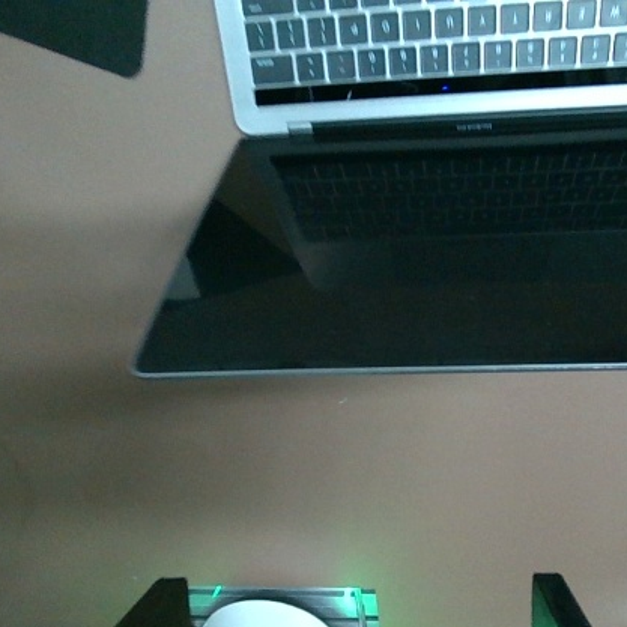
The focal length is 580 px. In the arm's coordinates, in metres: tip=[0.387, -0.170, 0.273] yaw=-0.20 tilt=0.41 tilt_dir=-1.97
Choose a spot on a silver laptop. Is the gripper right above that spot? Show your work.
Silver laptop: pixel (466, 66)
Spot straight below the gripper: (416, 270)
Gap right in the image ~ 0.031 m
Gap up in the image ~ 0.128 m
Image right, in the arm's axes = (cos(yaw), sin(yaw)) = (cos(-0.20), sin(-0.20)) = (0.980, -0.199)
Image up, in the arm's axes = (-sin(yaw), cos(yaw)) = (0.199, 0.980)
Move = gap right * image right + gap up * image up = 0.031 * (0.980, -0.199) + 0.128 * (0.199, 0.980) = (0.056, 0.119) m
Target = tip + move = (0.387, -0.170) + (0.056, 0.119) = (0.443, -0.051) m
Distance to move = sqrt(0.056**2 + 0.119**2) = 0.132 m
Lined up (within 0.02 m)? 0.132 >= 0.02, so no
